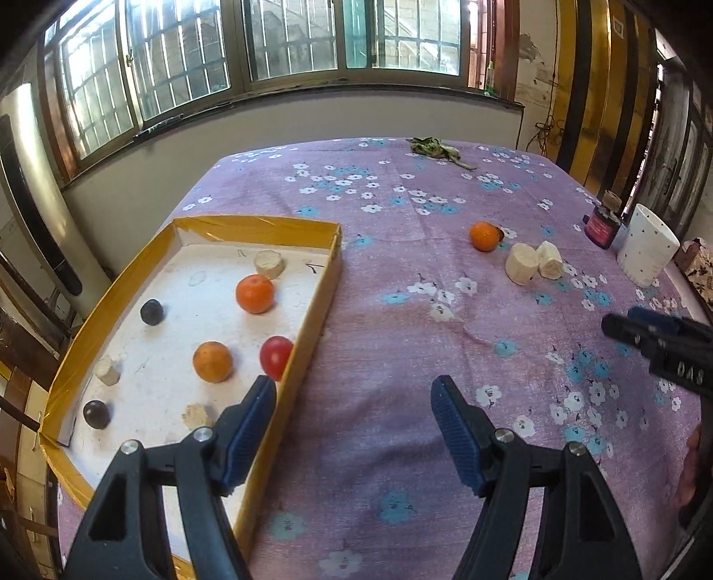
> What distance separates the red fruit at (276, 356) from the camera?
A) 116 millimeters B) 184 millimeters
B
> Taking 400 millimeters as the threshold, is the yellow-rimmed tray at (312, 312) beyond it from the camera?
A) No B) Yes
A
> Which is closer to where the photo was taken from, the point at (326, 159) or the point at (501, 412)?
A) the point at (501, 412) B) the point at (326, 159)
A
